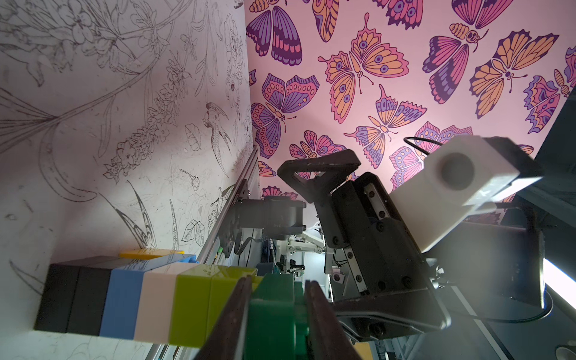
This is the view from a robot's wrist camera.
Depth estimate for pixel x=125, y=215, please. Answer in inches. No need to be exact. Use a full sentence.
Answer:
In camera coordinates, pixel x=125, y=215 has a depth of 7 inches.
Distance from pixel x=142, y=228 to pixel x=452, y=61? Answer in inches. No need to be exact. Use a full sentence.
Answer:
The Euclidean distance from pixel x=452, y=61 to pixel x=142, y=228 measures 31 inches.
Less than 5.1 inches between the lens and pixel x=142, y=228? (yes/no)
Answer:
no
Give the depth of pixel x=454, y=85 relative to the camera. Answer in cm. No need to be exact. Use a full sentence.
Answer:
From the viewpoint of this photo, pixel x=454, y=85 is 58 centimetres away.
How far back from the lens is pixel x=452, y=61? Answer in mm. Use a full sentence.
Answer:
The estimated depth of pixel x=452, y=61 from the camera is 555 millimetres.
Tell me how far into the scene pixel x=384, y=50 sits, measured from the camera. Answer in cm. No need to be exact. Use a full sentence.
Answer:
The range from the camera to pixel x=384, y=50 is 56 centimetres.
